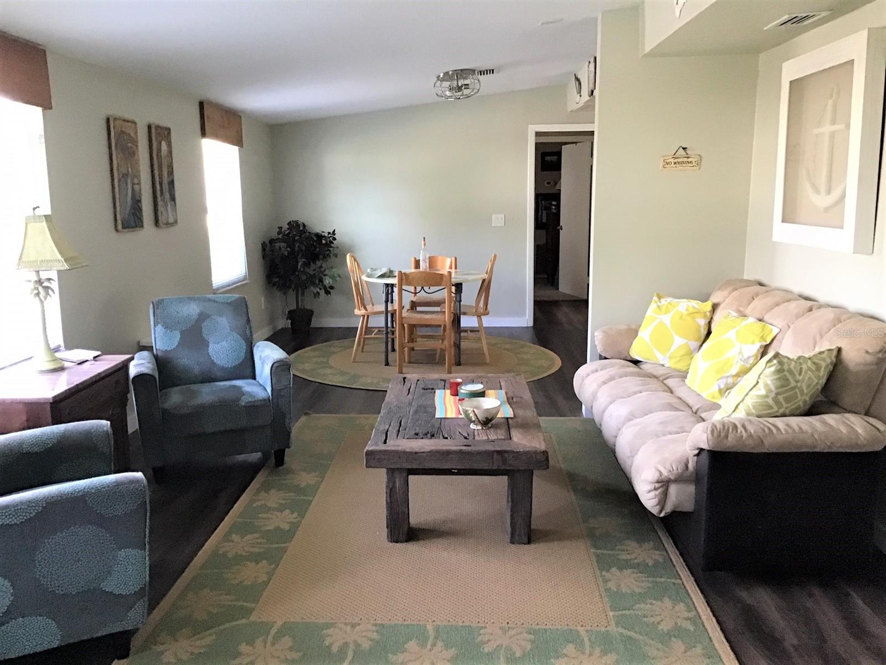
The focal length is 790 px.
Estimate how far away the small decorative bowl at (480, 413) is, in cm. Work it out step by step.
Endpoints: (460, 409), (501, 409)
Real size ~ 18.1 cm
Apparent size = 501 - 460 = 41 px
Distance from the camera = focal length * real size / apparent size = 790 * 18.1 / 41 = 348.8 cm
